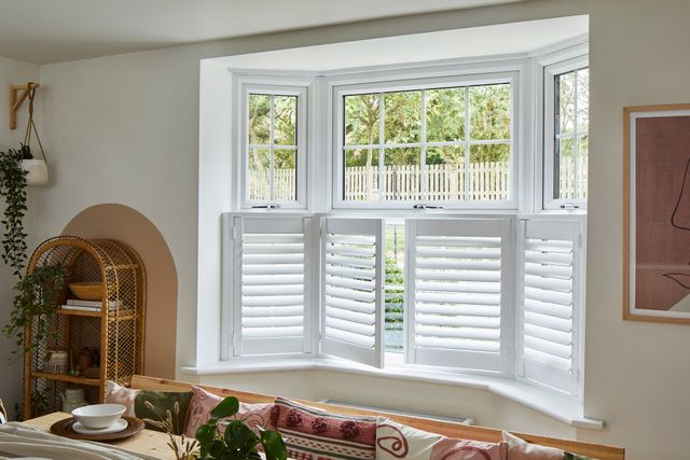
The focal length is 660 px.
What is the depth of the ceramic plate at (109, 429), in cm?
239.5
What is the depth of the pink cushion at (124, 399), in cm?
297.5
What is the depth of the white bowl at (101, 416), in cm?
240.6
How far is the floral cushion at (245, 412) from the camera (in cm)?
282.6
